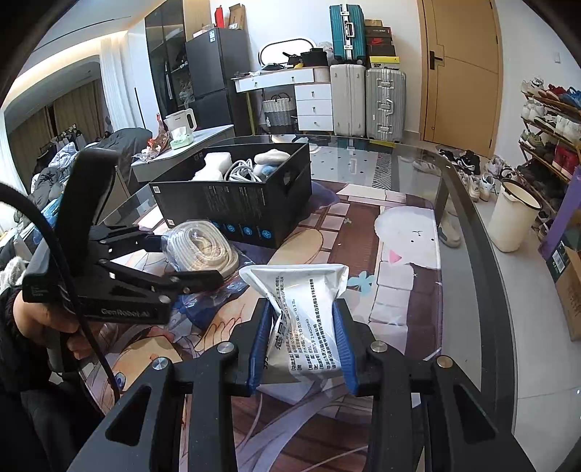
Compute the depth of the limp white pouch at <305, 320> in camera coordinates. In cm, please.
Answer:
12.0 cm
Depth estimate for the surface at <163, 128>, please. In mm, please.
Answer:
1107 mm
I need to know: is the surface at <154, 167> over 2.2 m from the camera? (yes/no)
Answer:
no
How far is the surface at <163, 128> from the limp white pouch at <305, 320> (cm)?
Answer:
160.4 cm
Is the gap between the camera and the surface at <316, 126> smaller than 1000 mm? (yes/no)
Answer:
no
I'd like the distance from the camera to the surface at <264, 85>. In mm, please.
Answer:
1707 mm
